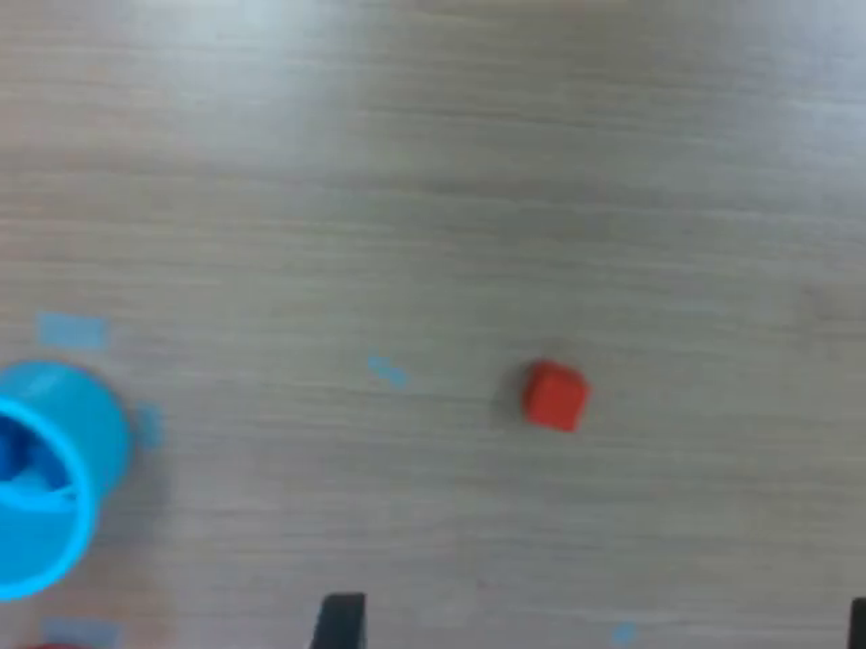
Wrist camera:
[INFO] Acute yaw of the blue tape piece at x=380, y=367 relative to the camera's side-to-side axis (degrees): 36
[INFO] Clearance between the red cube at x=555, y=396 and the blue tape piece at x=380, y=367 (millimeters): 60
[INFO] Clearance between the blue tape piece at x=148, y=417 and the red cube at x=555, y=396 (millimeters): 188
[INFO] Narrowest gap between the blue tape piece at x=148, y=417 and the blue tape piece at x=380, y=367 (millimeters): 111
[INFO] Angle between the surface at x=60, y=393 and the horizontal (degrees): 83
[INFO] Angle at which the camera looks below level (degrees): 75
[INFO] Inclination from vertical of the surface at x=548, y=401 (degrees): 84
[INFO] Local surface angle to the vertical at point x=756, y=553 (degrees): 90
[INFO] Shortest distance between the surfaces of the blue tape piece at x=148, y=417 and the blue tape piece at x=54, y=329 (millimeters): 34
